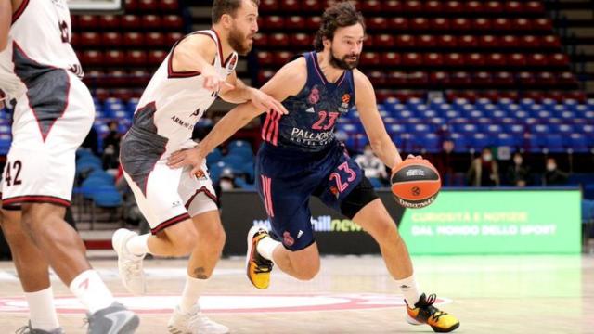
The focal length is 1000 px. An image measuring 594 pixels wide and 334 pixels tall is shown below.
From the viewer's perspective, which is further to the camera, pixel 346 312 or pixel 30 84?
pixel 346 312

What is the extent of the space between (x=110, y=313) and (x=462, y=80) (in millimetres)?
19832

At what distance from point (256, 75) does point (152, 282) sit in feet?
43.5

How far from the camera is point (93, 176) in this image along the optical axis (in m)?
14.9

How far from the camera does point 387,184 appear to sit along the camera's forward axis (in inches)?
610

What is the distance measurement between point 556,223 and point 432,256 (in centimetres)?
195

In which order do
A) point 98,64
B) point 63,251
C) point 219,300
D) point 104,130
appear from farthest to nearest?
point 98,64 → point 104,130 → point 219,300 → point 63,251

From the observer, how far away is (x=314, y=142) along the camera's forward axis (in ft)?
19.3

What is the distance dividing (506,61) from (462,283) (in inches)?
608

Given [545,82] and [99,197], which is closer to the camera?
[99,197]

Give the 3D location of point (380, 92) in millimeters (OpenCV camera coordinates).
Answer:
(1851, -1665, 22188)

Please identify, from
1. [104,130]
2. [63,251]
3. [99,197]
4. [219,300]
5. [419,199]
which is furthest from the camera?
[104,130]

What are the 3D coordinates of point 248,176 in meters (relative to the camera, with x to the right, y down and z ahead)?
(-0.78, 0.16, 15.90)

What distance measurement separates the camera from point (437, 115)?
806 inches

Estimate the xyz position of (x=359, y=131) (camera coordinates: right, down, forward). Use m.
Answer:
(1.19, -0.68, 18.92)

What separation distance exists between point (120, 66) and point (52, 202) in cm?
1826

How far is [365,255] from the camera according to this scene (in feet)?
43.8

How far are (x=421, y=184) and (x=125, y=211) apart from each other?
9.42 meters

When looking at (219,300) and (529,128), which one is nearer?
(219,300)

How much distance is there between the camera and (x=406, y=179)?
568cm

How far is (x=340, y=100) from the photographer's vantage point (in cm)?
582

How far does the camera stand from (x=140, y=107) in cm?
553

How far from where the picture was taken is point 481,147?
1888cm
